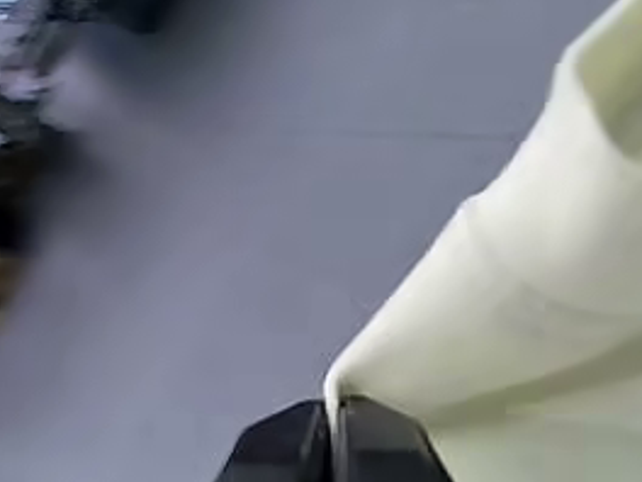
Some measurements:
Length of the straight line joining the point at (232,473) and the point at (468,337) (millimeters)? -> ~31mm
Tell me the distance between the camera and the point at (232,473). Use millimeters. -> ~71mm
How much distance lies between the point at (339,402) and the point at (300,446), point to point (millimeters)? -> ~7mm
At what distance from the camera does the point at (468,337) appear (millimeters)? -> ~83mm
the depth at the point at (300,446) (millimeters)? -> ~75mm
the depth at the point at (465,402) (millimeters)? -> ~89mm
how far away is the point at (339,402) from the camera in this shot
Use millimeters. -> ~78mm
